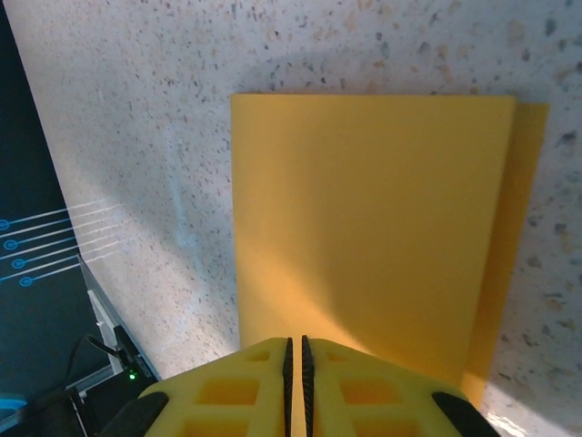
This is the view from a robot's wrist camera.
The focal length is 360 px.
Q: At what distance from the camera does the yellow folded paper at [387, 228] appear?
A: 89 mm.
